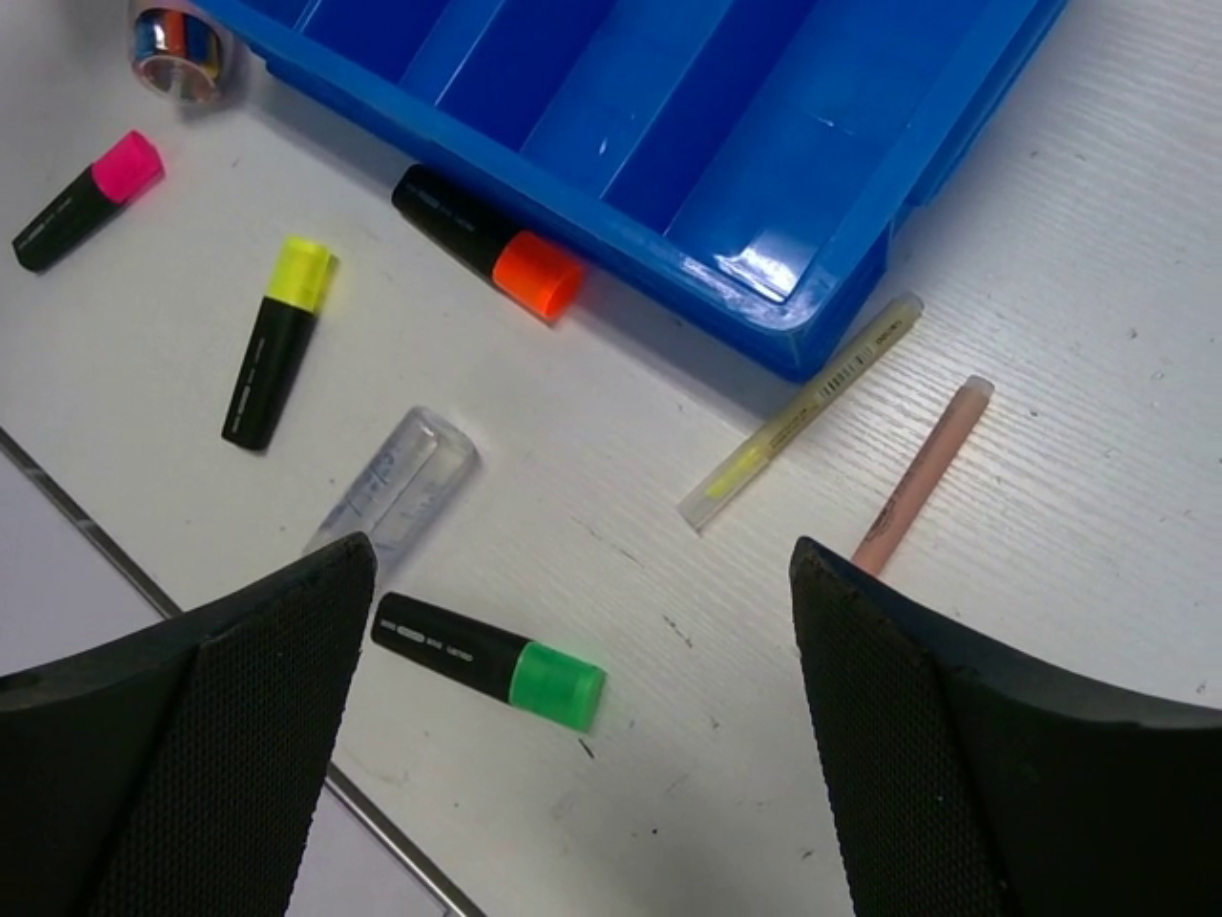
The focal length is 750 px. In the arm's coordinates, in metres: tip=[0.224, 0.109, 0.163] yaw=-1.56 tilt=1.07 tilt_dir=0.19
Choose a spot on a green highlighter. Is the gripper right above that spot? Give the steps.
Green highlighter: at (516, 669)
Spot straight below the gripper: (714, 570)
Gap right in the picture ≈ -0.077 m
Gap up in the picture ≈ -0.039 m
Picture right, in the arm's axes = (cos(yaw), sin(yaw)) = (cos(-1.56), sin(-1.56)) = (0.011, -1.000)
Picture up, in the arm's axes = (-sin(yaw), cos(yaw)) = (1.000, 0.011)
Move = gap right · picture right + gap up · picture up = -0.077 · (0.011, -1.000) + (-0.039) · (1.000, 0.011) = (-0.040, 0.077) m
Goal = tip + move = (0.224, 0.109) + (-0.040, 0.077) = (0.184, 0.186) m
Distance to move = √((-0.040)² + 0.077²) = 0.087 m
Lined up (within 0.02 m)? 0.087 ≥ 0.02, so no
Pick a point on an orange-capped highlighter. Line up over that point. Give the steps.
Orange-capped highlighter: at (531, 268)
Spot straight below the gripper: (714, 570)
Gap right in the picture ≈ -0.073 m
Gap up in the picture ≈ 0.126 m
Picture right, in the arm's axes = (cos(yaw), sin(yaw)) = (cos(-1.56), sin(-1.56)) = (0.011, -1.000)
Picture up, in the arm's axes = (-sin(yaw), cos(yaw)) = (1.000, 0.011)
Move = gap right · picture right + gap up · picture up = -0.073 · (0.011, -1.000) + 0.126 · (1.000, 0.011) = (0.125, 0.074) m
Goal = tip + move = (0.224, 0.109) + (0.125, 0.074) = (0.349, 0.183) m
Distance to move = √(0.125² + 0.074²) = 0.145 m
Lined up before moving (within 0.02 m)? 0.145 ≥ 0.02, so no
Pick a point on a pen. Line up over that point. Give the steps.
Pen: at (881, 335)
Spot straight below the gripper: (714, 570)
Gap right in the picture ≈ 0.065 m
Gap up in the picture ≈ 0.085 m
Picture right, in the arm's axes = (cos(yaw), sin(yaw)) = (cos(-1.56), sin(-1.56)) = (0.011, -1.000)
Picture up, in the arm's axes = (-sin(yaw), cos(yaw)) = (1.000, 0.011)
Move = gap right · picture right + gap up · picture up = 0.065 · (0.011, -1.000) + 0.085 · (1.000, 0.011) = (0.086, -0.064) m
Goal = tip + move = (0.224, 0.109) + (0.086, -0.064) = (0.310, 0.045) m
Distance to move = √(0.086² + (-0.064)²) = 0.107 m
Lined up before moving (within 0.02 m)? 0.107 ≥ 0.02, so no
